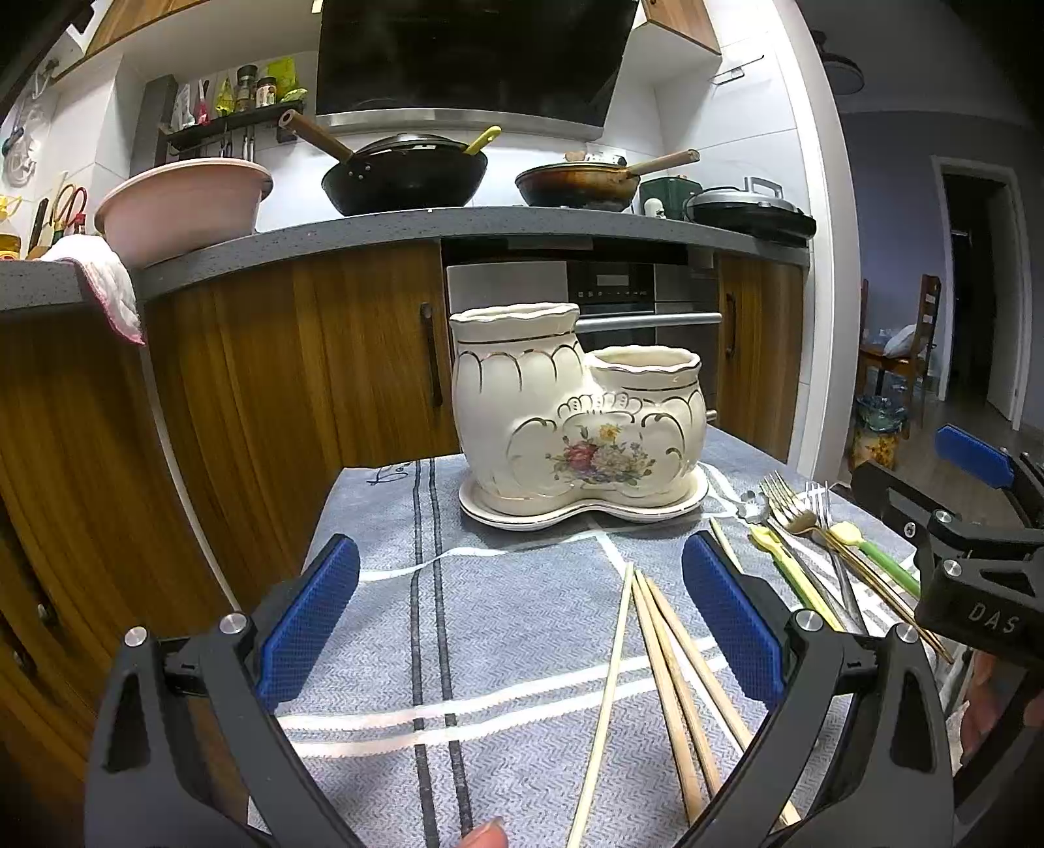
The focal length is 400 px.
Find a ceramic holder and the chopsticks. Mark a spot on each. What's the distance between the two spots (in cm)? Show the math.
Ceramic holder: at (578, 418), depth ≈ 24.4 cm
Chopsticks: at (660, 659), depth ≈ 16.5 cm
Gap in the image plane ≈ 12.4 cm
Depth gap = 24.4 - 16.5 = 7.9 cm
Straight-line distance = √(gap in the image plane² + depth gap²) = √(12.4² + 7.9²) = 14.7 cm
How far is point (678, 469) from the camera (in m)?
0.247
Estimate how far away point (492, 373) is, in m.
0.234
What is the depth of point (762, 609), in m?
0.069
